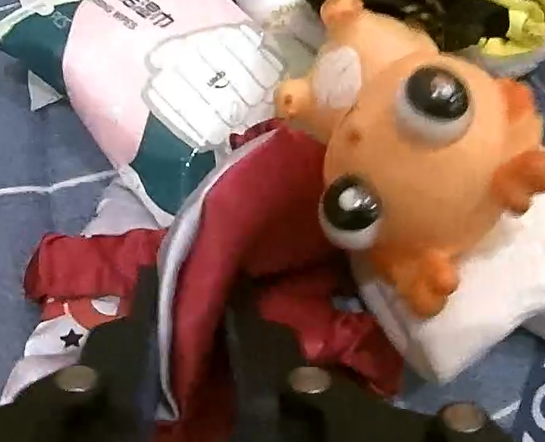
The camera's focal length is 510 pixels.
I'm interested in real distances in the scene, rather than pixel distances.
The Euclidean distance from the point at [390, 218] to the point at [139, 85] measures 9.1 cm.
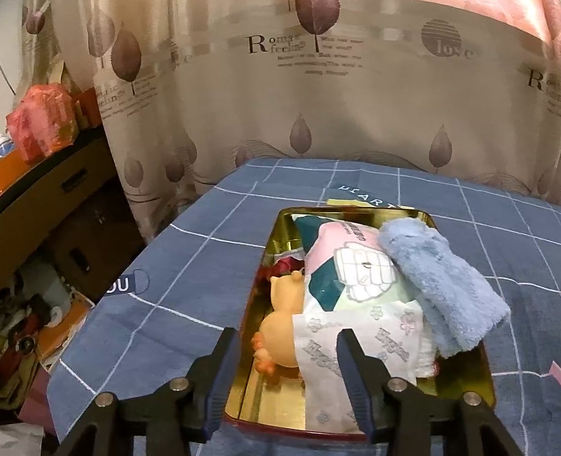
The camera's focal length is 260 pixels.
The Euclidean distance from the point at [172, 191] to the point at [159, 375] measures 60.6 cm.
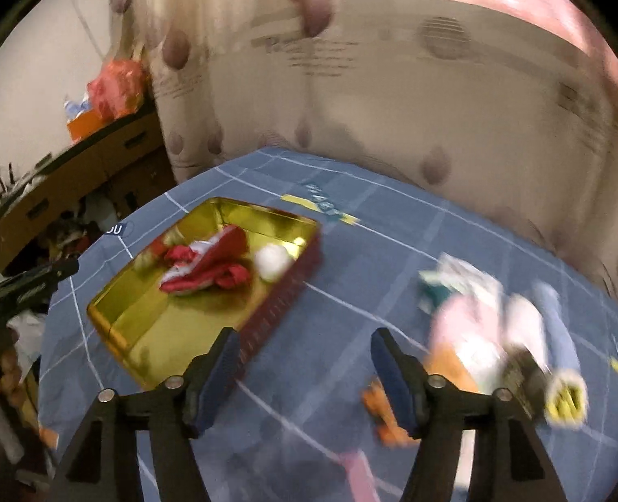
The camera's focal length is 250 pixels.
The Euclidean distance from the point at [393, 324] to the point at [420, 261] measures 10.3 cm.
